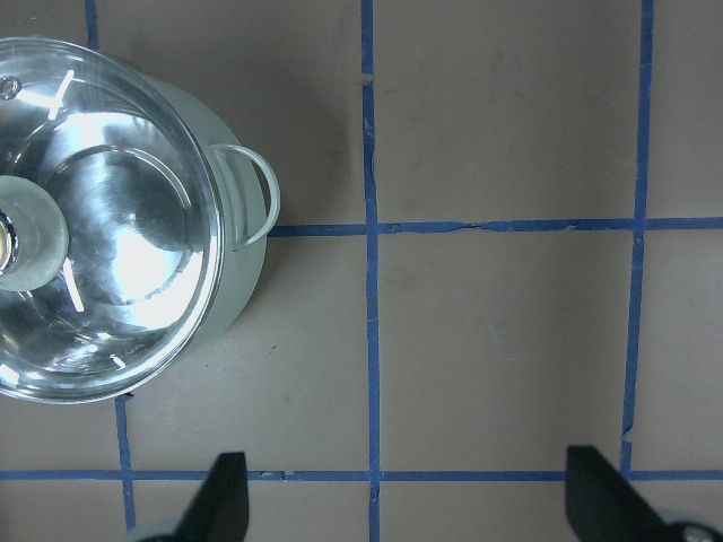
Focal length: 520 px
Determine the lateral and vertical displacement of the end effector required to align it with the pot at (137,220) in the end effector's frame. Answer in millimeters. 202 mm to the left and 74 mm up.
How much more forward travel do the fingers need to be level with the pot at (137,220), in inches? 11.2 in.
